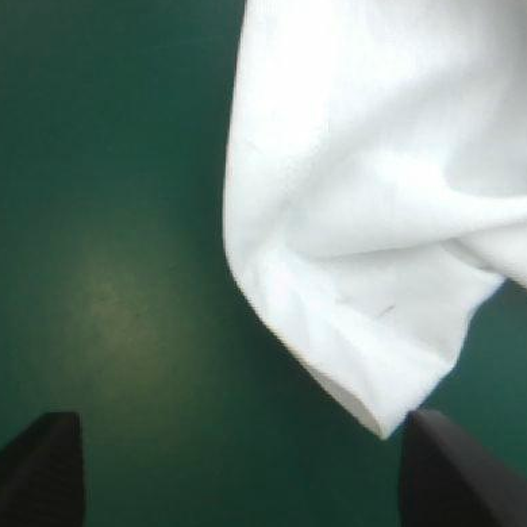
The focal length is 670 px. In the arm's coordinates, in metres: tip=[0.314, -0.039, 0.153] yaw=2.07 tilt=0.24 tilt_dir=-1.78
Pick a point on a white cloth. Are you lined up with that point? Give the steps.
White cloth: at (435, 146)
Going straight down, the gripper lands at: (288, 347)
Offset right in the image ≈ 0.037 m
Offset up in the image ≈ 0.054 m
Image right, in the arm's axes = (cos(yaw), sin(yaw)) = (cos(2.07), sin(2.07)) = (-0.479, 0.878)
Image up, in the arm's axes = (-sin(yaw), cos(yaw)) = (-0.878, -0.479)
Move = offset right * image right + offset up * image up = 0.037 * (-0.479, 0.878) + 0.054 * (-0.878, -0.479) = (-0.065, 0.007) m
Target = tip + move = (0.314, -0.039) + (-0.065, 0.007) = (0.249, -0.032) m
Distance to move = sqrt((-0.065)^2 + 0.007^2) = 0.065 m
Lined up (within 0.02 m)? 0.065 >= 0.02, so no
